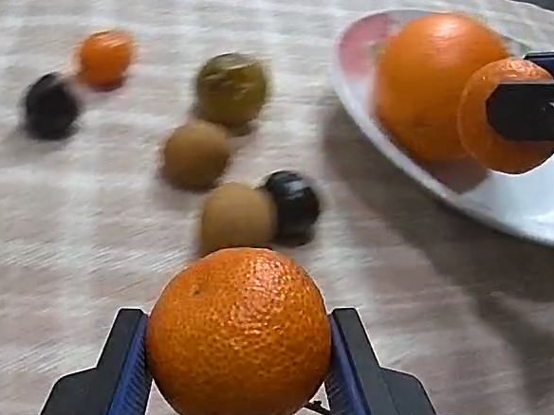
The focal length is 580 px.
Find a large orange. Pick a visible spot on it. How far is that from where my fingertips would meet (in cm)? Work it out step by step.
Where the fingertips would meet: at (237, 327), depth ≈ 13.1 cm
Large orange: at (236, 339), depth ≈ 10.3 cm
Ahead = object depth − fingertip depth = 10.3 − 13.1 = -2.8 cm
Right of the fingertips ≈ 0.0 cm
Down from the fingertips ≈ -0.5 cm
Distance = √(ahead² + right² + down²) = √((-2.8)² + 0.0² + (-0.5)²) = 2.8 cm
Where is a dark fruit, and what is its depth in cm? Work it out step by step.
Location: (51, 108)
Edges: (24, 124), (73, 94)
Size in pixels = √((73 − 24)² + (124 − 94)²) = 57 px
Actual size ≈ 2.4 cm
Distance from the camera = focal length × actual size / size in pixels = 580 × 2.4 / 57 = 24.4 cm
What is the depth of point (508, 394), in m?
0.18
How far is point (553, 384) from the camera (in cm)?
18.9
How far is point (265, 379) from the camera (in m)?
0.10
